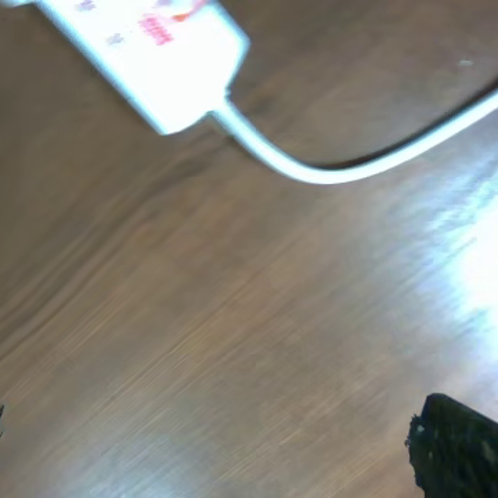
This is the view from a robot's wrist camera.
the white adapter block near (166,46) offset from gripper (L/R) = left by 2.3 centimetres
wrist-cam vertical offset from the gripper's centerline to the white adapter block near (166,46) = up by 7.0 centimetres
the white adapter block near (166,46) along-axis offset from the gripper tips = 18.9 centimetres
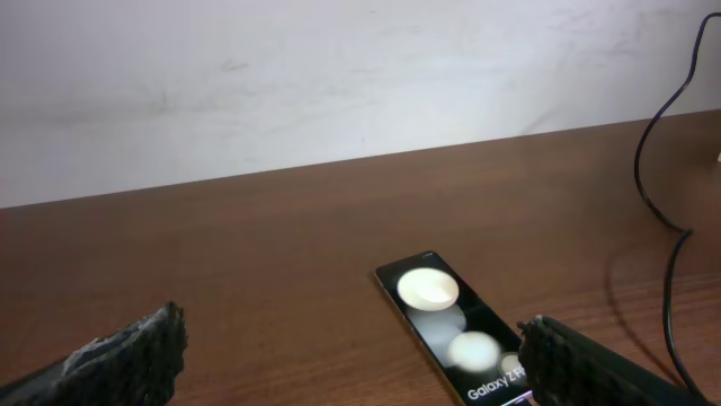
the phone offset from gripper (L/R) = right by 8.6 centimetres
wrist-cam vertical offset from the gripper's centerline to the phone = down by 15.1 centimetres
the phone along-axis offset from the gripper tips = 13.7 centimetres
